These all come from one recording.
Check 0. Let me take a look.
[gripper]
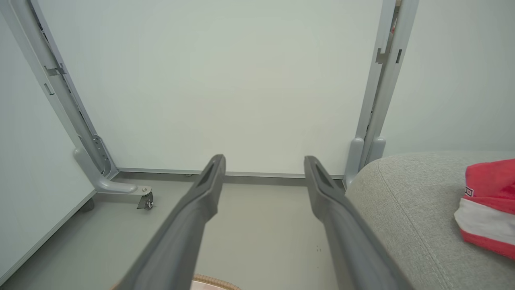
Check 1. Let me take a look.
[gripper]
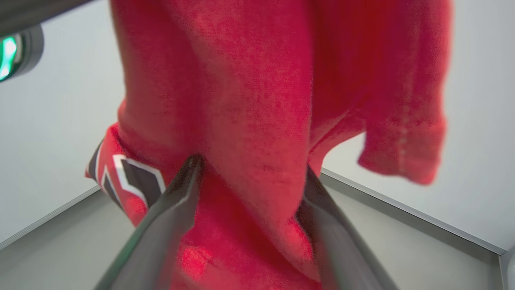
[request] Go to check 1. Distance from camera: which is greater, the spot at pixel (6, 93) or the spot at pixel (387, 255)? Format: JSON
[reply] {"result": "spot at pixel (387, 255)"}
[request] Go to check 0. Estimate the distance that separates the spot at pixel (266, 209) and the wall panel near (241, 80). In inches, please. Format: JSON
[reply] {"result_in": 17.5}
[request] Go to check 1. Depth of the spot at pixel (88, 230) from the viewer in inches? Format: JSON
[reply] {"result_in": 22.7}
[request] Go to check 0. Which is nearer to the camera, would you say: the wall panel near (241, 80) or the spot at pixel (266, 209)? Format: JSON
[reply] {"result": "wall panel near (241, 80)"}
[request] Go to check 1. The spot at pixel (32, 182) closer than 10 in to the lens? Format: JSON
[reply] {"result": false}
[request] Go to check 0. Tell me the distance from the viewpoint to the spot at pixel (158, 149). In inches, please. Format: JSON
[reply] {"result_in": 29.8}
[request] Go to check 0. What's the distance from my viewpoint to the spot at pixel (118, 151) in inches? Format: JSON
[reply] {"result_in": 30.9}
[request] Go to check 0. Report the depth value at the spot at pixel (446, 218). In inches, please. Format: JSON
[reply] {"result_in": 9.6}
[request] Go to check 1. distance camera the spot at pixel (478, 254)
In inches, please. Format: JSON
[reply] {"result_in": 25.4}
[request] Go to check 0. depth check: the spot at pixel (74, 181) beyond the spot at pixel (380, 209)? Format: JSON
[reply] {"result": true}
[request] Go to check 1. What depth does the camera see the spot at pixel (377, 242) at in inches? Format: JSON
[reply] {"result_in": 25.4}
